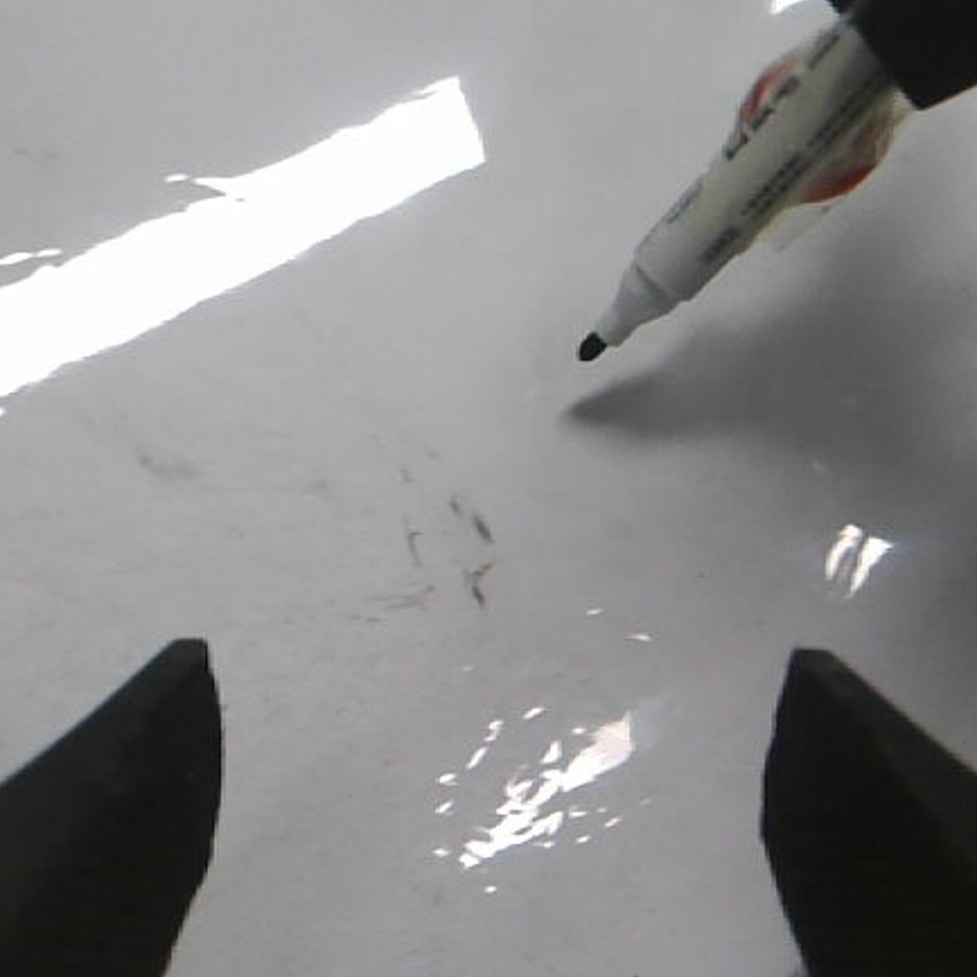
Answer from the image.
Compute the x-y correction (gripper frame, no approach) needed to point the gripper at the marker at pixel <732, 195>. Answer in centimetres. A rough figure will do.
4 right, then 4 up
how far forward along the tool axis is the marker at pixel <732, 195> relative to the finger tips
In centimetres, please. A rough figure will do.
11
